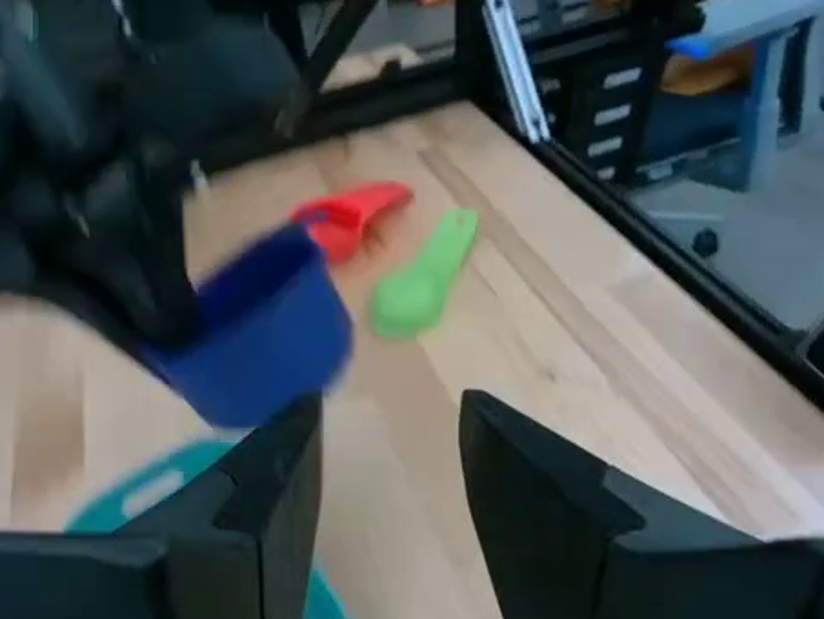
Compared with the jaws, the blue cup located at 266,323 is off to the left.
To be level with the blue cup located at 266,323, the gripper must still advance 0.082 m.
